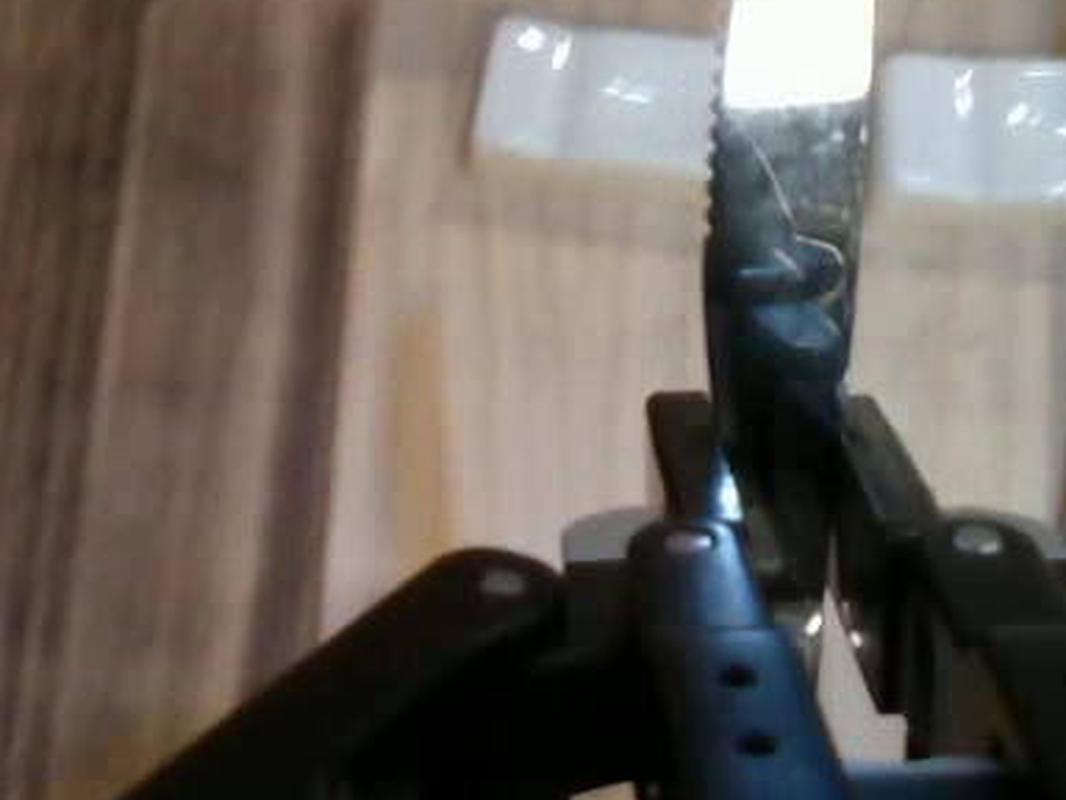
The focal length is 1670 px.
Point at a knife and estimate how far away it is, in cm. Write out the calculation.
Position in the image: (792, 84)
Edge pixels: (721, 82), (871, 92)
Apparent size = sqrt((871 - 721)**2 + (92 - 82)**2) = 150 px
Actual size ~ 1.4 cm
Depth = focal length * actual size / apparent size = 1670 * 1.4 / 150 = 15.6 cm
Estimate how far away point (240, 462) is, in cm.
34.7
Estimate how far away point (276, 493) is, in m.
0.34
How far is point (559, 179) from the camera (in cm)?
46.5
